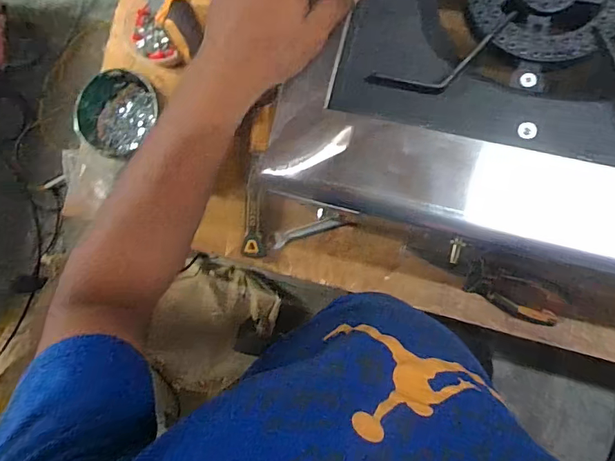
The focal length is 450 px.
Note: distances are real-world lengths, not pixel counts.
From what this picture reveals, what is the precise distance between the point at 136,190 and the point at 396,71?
8.68 inches

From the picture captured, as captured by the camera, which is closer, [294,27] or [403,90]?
[294,27]

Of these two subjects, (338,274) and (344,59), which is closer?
(344,59)

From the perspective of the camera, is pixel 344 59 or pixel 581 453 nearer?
pixel 344 59

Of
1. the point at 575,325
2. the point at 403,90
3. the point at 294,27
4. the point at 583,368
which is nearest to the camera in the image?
the point at 294,27

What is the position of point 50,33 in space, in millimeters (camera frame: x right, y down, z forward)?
(-903, -691, 1588)

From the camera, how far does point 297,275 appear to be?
0.652 meters

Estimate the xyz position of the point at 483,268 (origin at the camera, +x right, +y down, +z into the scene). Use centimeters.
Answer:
(23.3, 5.1, 59.9)

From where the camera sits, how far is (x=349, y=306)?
504 mm

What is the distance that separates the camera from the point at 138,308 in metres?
0.399

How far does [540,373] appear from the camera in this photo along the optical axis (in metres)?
1.304

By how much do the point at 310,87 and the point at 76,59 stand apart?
5.402 ft

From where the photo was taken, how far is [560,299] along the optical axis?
0.589 metres

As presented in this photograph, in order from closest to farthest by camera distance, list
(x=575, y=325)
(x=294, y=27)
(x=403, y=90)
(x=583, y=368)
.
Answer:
(x=294, y=27) → (x=403, y=90) → (x=575, y=325) → (x=583, y=368)

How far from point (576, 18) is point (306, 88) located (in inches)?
9.08

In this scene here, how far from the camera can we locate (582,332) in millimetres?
588

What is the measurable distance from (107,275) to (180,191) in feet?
0.297

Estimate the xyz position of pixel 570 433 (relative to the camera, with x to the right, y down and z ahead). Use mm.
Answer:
(757, 583, 1302)

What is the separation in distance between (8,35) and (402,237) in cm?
154.4

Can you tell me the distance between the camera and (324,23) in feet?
1.048

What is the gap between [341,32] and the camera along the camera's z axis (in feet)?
1.183

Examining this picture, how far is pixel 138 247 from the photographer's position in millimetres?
374

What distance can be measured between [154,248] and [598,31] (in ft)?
1.328
